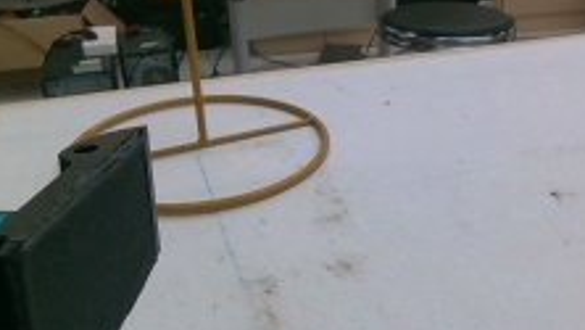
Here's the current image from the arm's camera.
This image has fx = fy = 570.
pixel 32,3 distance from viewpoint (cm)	274
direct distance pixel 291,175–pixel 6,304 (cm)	27
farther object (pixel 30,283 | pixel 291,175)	pixel 291,175
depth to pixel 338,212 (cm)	29
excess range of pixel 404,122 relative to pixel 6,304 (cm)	33
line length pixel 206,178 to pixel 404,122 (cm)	14
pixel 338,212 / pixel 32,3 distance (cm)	286
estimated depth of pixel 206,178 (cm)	33
